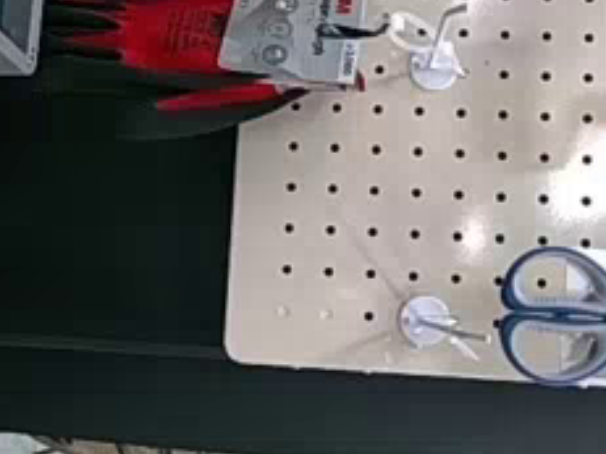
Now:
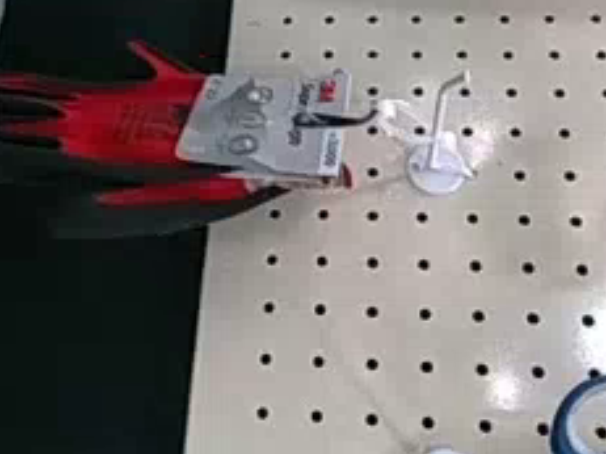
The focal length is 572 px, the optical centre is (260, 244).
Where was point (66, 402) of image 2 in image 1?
[118, 259]
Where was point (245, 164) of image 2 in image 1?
[276, 72]
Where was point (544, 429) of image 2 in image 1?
[499, 281]
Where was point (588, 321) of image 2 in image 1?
[544, 199]
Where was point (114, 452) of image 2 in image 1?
[161, 298]
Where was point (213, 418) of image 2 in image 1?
[249, 273]
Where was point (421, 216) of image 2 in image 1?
[418, 110]
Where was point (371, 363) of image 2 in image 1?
[372, 231]
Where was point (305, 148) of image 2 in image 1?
[326, 57]
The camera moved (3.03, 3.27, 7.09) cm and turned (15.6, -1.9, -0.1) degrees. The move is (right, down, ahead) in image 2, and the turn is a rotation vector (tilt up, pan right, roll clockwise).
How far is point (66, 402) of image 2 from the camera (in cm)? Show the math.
Match in image 1: (118, 259)
Lens distortion: small
Corrected for the turn = (118, 259) rotated by (-15.6, 1.9, 0.1) degrees = (132, 419)
Disparity in x = 132 - 66 = 66 px
Pixels from centre = 132 - 260 = -128 px
Depth = (focal length * move right - pixels from centre * move ahead) / disparity = (572 * 3.03 - (-128) * 7.09) / 66 = (1733.16 - (-907.52)) / 66 = 2640.68 / 66 = 40.0 cm
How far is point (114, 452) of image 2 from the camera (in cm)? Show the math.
Match in image 1: (161, 298)
Lens distortion: small
Corrected for the turn = (161, 298) rotated by (-15.6, 1.9, 0.1) degrees = (174, 463)
Disparity in x = 174 - 114 = 60 px
Pixels from centre = 174 - 260 = -86 px
Depth = (focal length * move right - pixels from centre * move ahead) / disparity = (572 * 3.03 - (-86) * 7.09) / 60 = (1733.16 - (-609.74)) / 60 = 2342.9 / 60 = 39.0 cm
